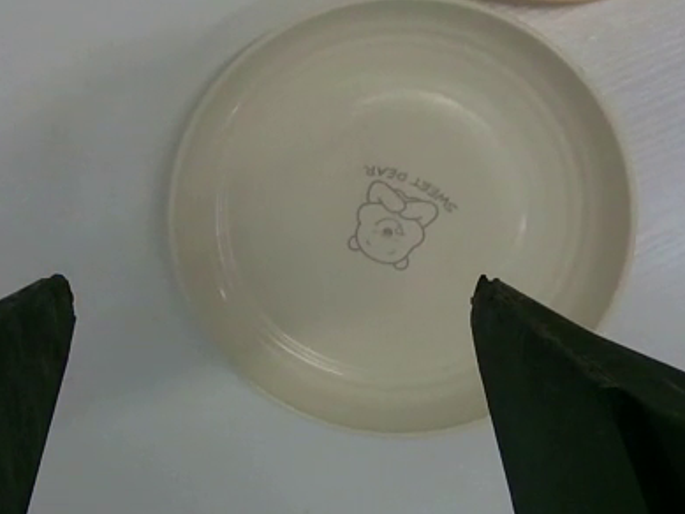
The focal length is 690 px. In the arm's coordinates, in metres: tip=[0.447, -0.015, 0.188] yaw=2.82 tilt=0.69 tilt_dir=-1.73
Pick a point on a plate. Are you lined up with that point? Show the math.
Plate: pixel (402, 146)
Spot straight below the gripper: (332, 177)
Gap right in the image: about 0.030 m
Gap up in the image: about 0.014 m
Image right, in the arm's axes = (cos(yaw), sin(yaw)) = (cos(2.82), sin(2.82)) = (-0.949, 0.316)
Image up, in the arm's axes = (-sin(yaw), cos(yaw)) = (-0.316, -0.949)
Move = gap right * image right + gap up * image up = 0.030 * (-0.949, 0.316) + 0.014 * (-0.316, -0.949) = (-0.033, -0.004) m
Goal = tip + move = (0.447, -0.015) + (-0.033, -0.004) = (0.414, -0.019) m
Length of the move = sqrt((-0.033)^2 + (-0.004)^2) = 0.033 m
Lined up (within 0.02 m)? 0.033 >= 0.02, so no
